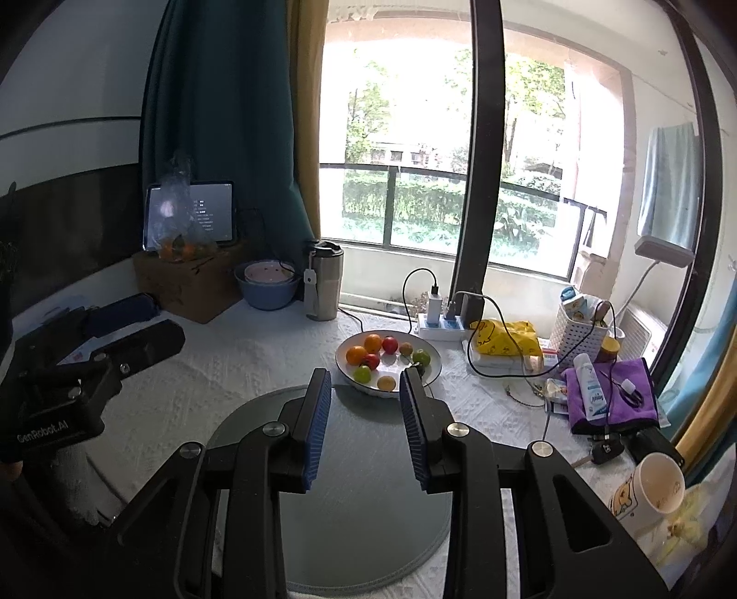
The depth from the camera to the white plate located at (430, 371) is 461 millimetres.
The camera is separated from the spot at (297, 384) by 432 millimetres.
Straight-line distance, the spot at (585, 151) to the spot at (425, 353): 2118 millimetres.
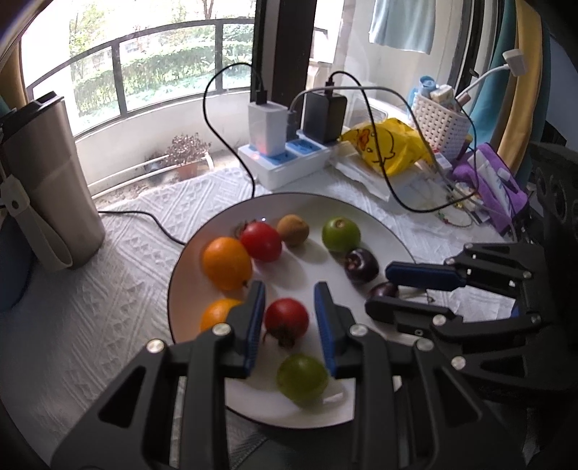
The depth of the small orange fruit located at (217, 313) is 112 millimetres.
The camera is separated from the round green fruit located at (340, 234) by 165 millimetres.
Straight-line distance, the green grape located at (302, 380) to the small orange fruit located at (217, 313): 58 millimetres.
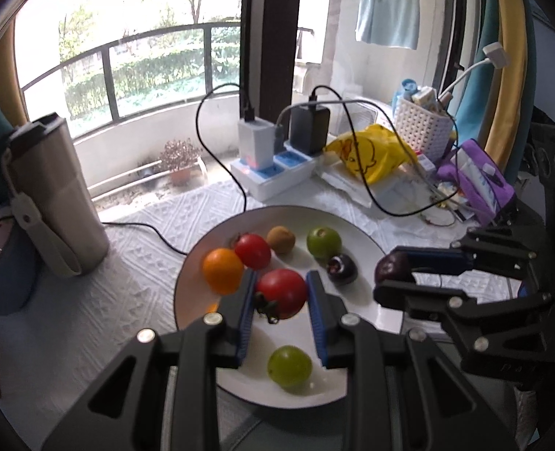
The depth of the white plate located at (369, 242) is 193 millimetres.
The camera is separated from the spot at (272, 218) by 216 millimetres.
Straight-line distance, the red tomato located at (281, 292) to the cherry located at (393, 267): 68 millimetres.
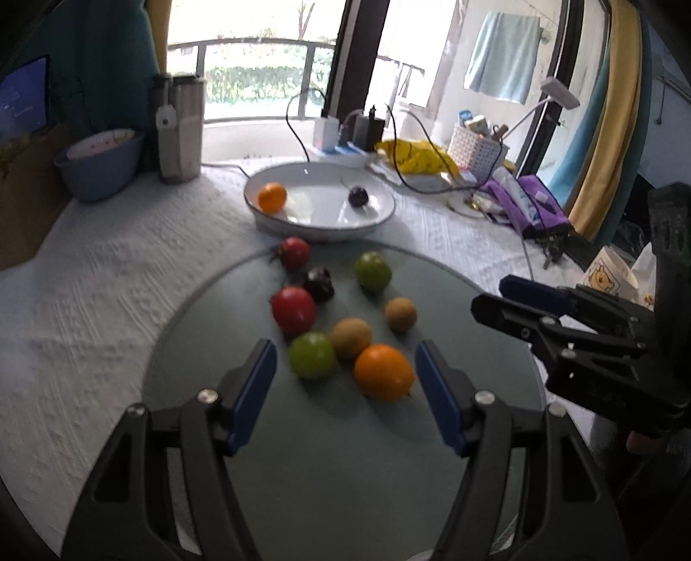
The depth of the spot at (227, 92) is 1361 millimetres.
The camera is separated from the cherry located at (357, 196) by 309 millimetres.
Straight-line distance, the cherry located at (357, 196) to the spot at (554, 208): 443 millimetres.
